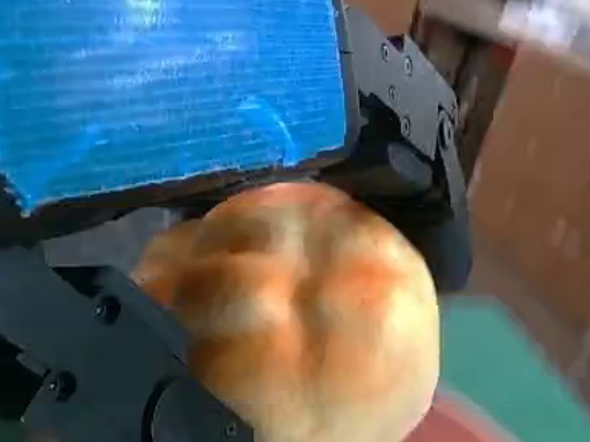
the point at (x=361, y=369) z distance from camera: 0.10 metres
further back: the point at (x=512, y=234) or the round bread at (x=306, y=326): The point at (x=512, y=234)
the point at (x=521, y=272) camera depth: 2.21 metres
